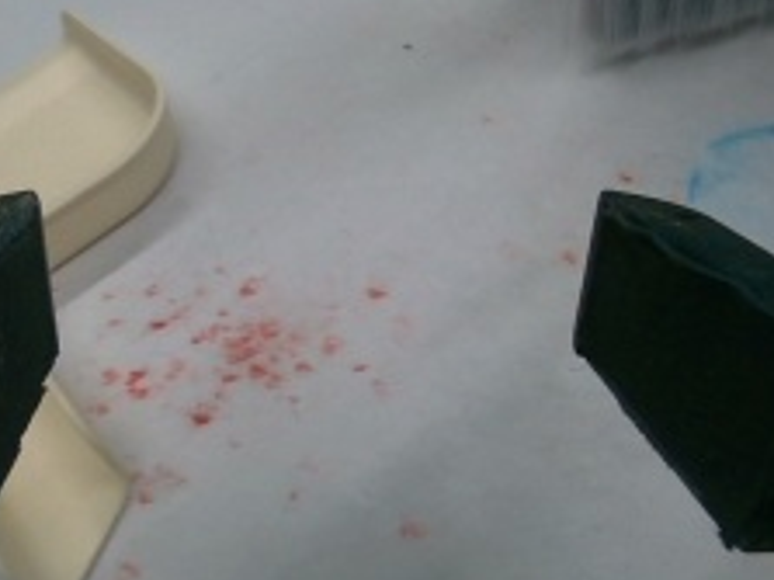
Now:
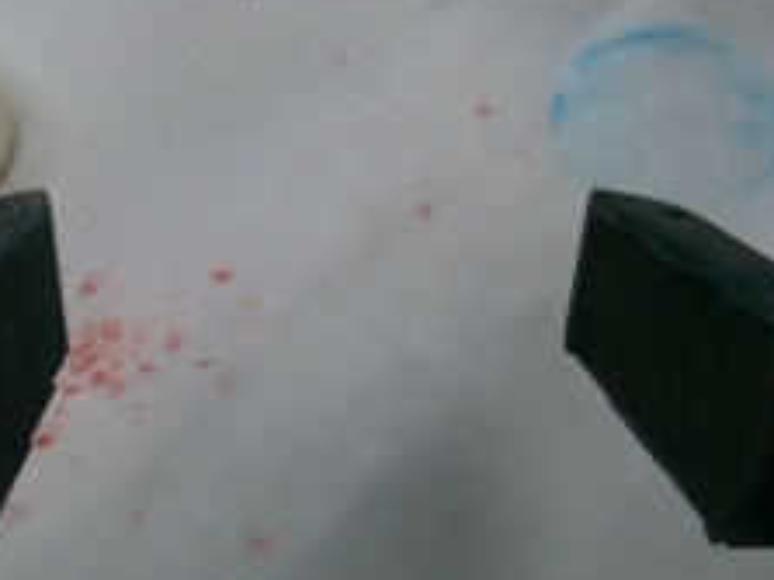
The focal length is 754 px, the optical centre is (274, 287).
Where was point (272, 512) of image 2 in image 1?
[423, 504]
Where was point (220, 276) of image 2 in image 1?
[374, 293]
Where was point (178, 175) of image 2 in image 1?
[334, 201]
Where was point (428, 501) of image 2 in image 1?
[573, 510]
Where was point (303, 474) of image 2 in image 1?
[453, 474]
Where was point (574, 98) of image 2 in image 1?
[709, 177]
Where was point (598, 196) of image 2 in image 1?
on the gripper
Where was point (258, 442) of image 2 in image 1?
[410, 442]
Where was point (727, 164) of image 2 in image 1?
out of view
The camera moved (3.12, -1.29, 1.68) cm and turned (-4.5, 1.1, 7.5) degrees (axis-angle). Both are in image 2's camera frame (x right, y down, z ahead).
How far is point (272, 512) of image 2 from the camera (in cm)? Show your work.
Match in image 1: (423, 504)
Lens distortion: small
Corrected for the turn = (423, 504) rotated by (4.5, -1.1, -7.5) degrees = (428, 421)
Shift in x = 428 - 272 = 156 px
Pixels from centre = 428 - 274 = 154 px
Depth = (focal length · move right - pixels from centre · move ahead) / shift = (754 · 3.12 - 154 · 1.68) / 156 = (2352.48 - 258.72) / 156 = 2093.76 / 156 = 13.4 cm
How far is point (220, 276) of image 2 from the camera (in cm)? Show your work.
Match in image 1: (374, 293)
Lens distortion: small
Corrected for the turn = (374, 293) rotated by (4.5, -1.1, -7.5) degrees = (356, 222)
Shift in x = 356 - 220 = 136 px
Pixels from centre = 356 - 274 = 82 px
Depth = (focal length · move right - pixels from centre · move ahead) / shift = (754 · 3.12 - 82 · 1.68) / 136 = (2352.48 - 137.76) / 136 = 2214.72 / 136 = 16.3 cm
